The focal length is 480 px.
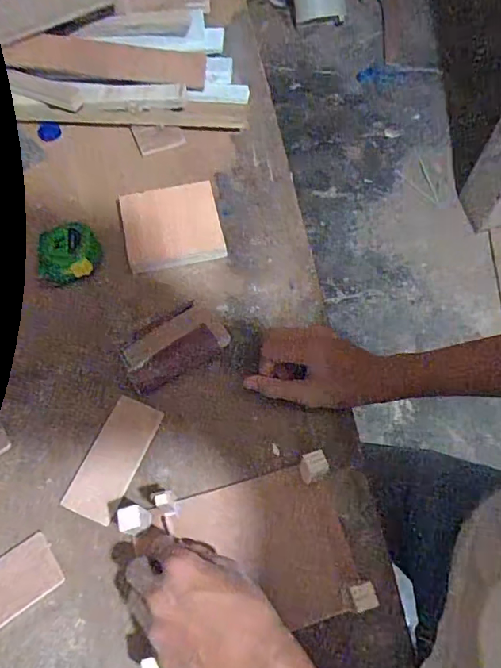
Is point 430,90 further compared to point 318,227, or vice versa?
point 430,90

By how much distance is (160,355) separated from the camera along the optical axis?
50.9 cm

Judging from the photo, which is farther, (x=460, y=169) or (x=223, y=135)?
(x=460, y=169)

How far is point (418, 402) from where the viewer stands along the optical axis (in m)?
0.453

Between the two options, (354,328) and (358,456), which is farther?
(354,328)

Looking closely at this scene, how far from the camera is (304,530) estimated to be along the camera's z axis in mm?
444

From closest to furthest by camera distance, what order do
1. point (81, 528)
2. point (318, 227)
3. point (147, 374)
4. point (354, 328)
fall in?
point (81, 528) → point (147, 374) → point (354, 328) → point (318, 227)

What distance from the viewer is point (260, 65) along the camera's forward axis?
2.619 ft

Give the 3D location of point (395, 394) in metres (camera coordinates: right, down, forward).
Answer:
(0.140, 0.059, 0.461)

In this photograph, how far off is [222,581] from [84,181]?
1.802 feet

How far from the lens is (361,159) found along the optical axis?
6.617ft

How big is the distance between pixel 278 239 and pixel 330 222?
123.4 centimetres

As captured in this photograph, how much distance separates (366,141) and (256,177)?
5.243 feet

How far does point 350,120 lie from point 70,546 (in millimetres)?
2166

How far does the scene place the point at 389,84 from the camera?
2.168 metres

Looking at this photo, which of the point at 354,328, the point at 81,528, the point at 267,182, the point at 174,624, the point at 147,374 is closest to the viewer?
the point at 174,624

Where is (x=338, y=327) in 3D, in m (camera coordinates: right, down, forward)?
(0.291, -0.022, 1.566)

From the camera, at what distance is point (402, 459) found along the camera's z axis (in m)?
0.454

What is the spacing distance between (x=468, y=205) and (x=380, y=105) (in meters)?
0.875

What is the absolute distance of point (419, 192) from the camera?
6.045 ft

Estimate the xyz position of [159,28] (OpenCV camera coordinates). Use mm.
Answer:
(-141, -476, 742)

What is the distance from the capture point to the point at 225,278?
22.64 inches

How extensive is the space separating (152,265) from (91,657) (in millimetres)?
395
